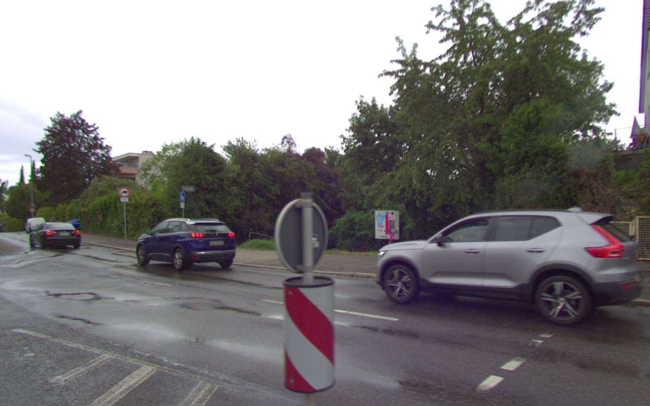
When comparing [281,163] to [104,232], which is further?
[104,232]

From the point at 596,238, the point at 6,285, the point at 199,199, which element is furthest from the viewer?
the point at 199,199

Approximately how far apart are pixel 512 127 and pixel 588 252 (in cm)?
789

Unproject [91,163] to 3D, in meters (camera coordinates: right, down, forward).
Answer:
(-30.83, -5.03, 58.82)

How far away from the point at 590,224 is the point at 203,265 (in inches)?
404

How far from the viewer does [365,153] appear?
2948cm

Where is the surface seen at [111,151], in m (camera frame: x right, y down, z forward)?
(-29.61, -6.98, 61.80)

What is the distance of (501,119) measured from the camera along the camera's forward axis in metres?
15.2

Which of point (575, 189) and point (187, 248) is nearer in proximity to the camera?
point (575, 189)

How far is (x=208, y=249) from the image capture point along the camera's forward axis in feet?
41.9

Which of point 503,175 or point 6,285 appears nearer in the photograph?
point 6,285

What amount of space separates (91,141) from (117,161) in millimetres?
11950

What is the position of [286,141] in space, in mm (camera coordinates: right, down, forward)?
(-3494, -5493, 40221)

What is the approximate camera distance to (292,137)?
4054cm

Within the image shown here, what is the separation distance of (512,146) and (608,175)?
308cm

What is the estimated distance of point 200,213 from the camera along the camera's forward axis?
87.7 ft

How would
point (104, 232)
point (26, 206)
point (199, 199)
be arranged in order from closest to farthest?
point (199, 199)
point (104, 232)
point (26, 206)

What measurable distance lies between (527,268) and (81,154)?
64.4 m

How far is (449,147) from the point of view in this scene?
1782cm

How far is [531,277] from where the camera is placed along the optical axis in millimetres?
6158

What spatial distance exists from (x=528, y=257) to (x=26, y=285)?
11224mm

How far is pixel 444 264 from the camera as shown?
7.05 meters

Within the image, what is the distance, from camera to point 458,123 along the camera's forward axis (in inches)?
621
